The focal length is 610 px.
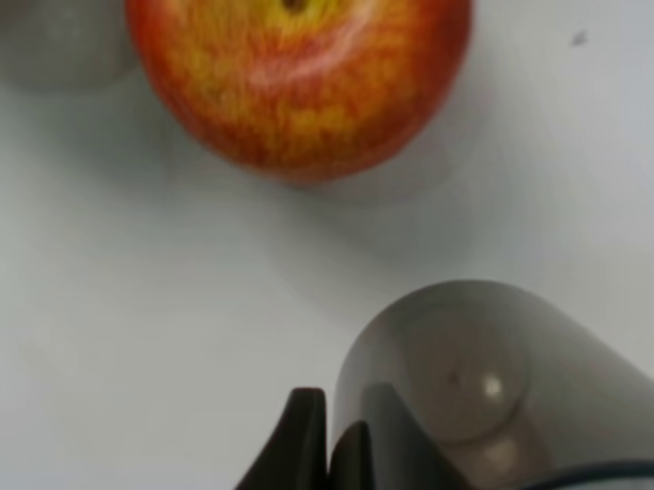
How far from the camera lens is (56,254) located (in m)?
0.201

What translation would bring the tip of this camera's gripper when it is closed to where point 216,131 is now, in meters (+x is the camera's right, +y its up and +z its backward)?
(-0.028, 0.056, -0.014)

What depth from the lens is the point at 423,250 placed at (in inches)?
8.02

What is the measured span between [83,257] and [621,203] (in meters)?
0.176

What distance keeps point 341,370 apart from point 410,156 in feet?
0.247

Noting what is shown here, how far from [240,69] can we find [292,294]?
0.094 metres

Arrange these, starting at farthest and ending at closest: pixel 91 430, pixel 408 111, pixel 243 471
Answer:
pixel 91 430
pixel 408 111
pixel 243 471

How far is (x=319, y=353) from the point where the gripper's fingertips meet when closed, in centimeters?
9.0

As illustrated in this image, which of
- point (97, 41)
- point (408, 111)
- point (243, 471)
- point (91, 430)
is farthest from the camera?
point (91, 430)

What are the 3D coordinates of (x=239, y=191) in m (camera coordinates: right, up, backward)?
(-0.027, 0.019, -0.199)

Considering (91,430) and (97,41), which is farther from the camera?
(91,430)

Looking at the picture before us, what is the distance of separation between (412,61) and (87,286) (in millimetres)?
132

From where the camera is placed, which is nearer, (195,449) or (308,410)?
(308,410)

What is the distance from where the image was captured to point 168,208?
19.9cm

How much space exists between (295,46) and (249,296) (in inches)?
3.89

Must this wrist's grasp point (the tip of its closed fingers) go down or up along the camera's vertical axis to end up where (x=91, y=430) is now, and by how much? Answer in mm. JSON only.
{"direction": "down", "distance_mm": 31}

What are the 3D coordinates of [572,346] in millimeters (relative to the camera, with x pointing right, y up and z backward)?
(83, -33, -208)

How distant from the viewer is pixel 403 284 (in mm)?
206

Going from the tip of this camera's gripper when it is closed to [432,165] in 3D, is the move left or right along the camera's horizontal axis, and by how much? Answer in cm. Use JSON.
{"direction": "right", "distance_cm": 3.0}

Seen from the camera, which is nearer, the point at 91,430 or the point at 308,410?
the point at 308,410

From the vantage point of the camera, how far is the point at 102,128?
0.636ft

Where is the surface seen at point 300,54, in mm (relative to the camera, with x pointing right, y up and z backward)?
(-5, 40, -127)

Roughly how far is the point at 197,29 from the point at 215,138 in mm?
22

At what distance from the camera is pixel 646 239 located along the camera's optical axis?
0.205m

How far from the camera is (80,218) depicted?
0.199 metres

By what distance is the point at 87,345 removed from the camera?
8.13 inches

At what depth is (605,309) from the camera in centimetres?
20.9
